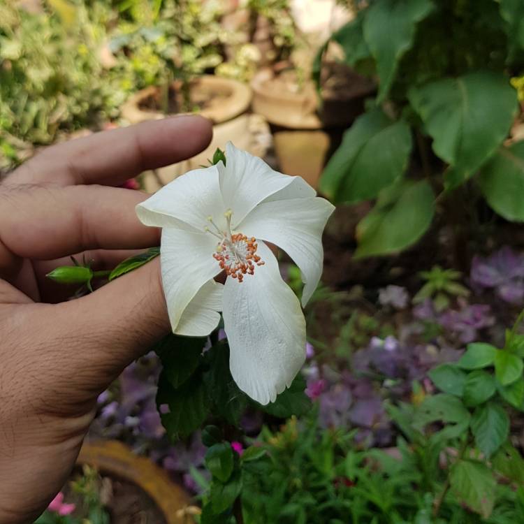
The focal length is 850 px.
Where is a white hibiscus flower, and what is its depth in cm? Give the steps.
Location: (239, 249)
Edge pixels: (226, 147), (270, 400)
Span in pixels = √((270 − 226)² + (400 − 147)²) = 257 px
Physical span ≈ 9.1 cm
Depth = focal length × physical span ÷ span in pixels = 850 × 9.1 ÷ 257 = 30.1 cm
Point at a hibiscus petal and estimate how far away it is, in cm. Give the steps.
Location: (263, 331)
Edge pixels: (259, 243), (267, 401)
Span in pixels = √((267 − 259)² + (401 − 243)²) = 158 px
Physical span ≈ 5.5 cm
Depth = focal length × physical span ÷ span in pixels = 850 × 5.5 ÷ 158 = 29.6 cm
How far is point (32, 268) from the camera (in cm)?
40.9
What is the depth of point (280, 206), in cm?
30.4
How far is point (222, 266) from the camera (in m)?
0.297
